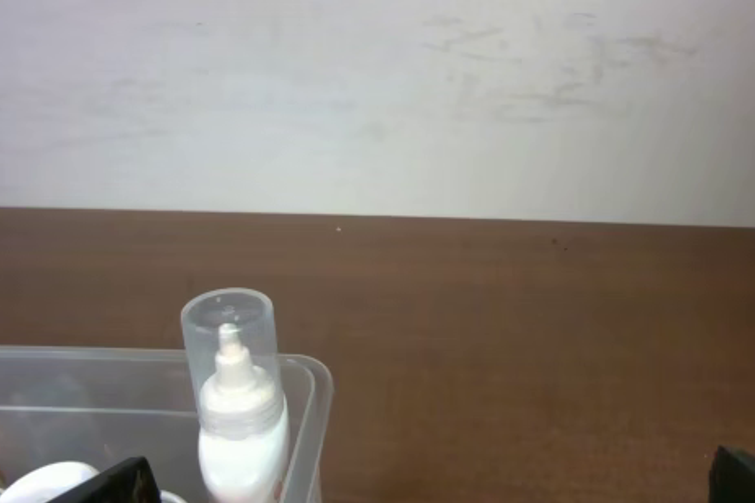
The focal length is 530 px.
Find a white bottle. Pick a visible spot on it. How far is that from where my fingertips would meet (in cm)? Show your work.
Where the fingertips would meet: at (411, 486), depth ≈ 9.5 cm
White bottle: at (245, 441), depth ≈ 18.5 cm
Forward = object depth − fingertip depth = 18.5 − 9.5 = 9.0 cm
Right of the fingertips ≈ -5.8 cm
Down from the fingertips ≈ 1.7 cm
Straight-line distance = √(forward² + right² + down²) = √(9.0² + (-5.8)² + 1.7²) = 10.8 cm
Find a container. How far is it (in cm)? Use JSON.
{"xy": [23, 407], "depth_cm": 25.2}
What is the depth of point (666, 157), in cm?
57.8
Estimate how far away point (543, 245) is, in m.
0.565
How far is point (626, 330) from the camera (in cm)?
42.9
